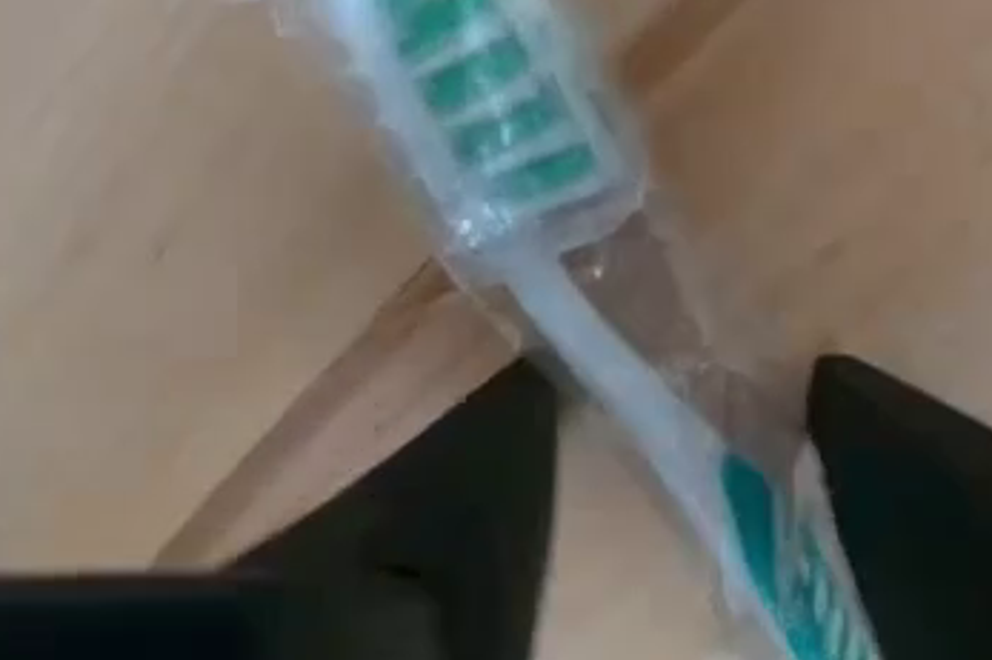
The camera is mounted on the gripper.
- TCP to the wrapped toothbrush seen at (x=544, y=187), side/vertical/depth components in millimeters?
- Getting the fingertips onto the wrapped toothbrush seen at (x=544, y=187) requires moving 17 mm left, 29 mm up and 8 mm back.
